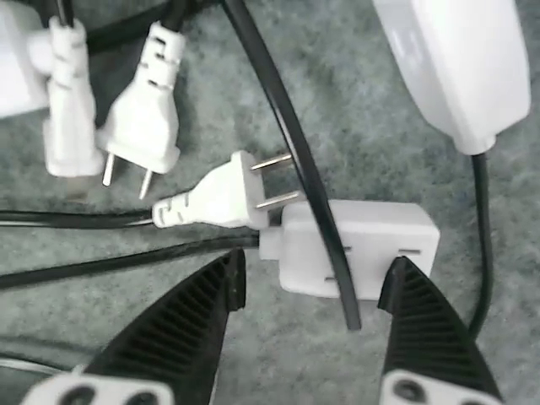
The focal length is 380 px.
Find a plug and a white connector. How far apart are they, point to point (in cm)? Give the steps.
Plug: at (228, 198), depth ≈ 12.1 cm
White connector: at (139, 131), depth ≈ 11.6 cm
Difference in the image plane ≈ 3.3 cm
Depth difference = 12.1 - 11.6 = 0.5 cm
Total distance = sqrt(difference in the image plane^2 + depth difference^2) = sqrt(3.3^2 + 0.5^2) = 3.3 cm
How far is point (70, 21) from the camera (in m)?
0.101
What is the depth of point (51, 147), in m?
0.114
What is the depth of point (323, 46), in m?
0.114
